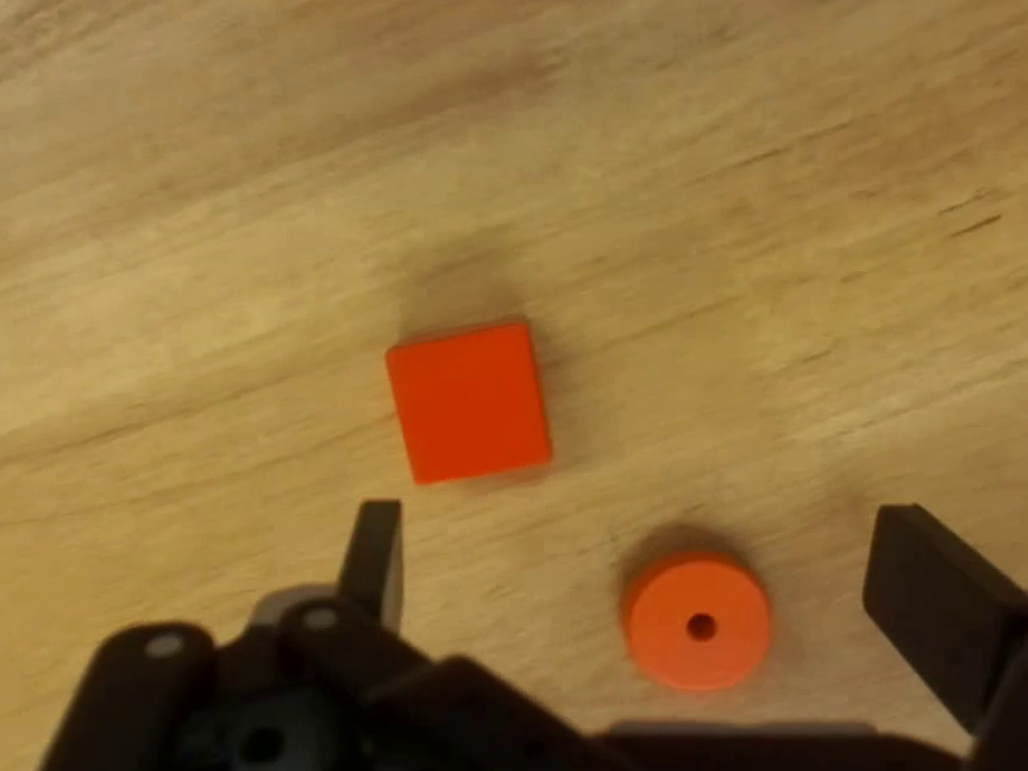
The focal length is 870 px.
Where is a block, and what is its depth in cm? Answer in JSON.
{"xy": [464, 382], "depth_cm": 19.4}
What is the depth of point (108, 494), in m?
0.233
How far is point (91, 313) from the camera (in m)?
0.224
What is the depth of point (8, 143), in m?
0.217
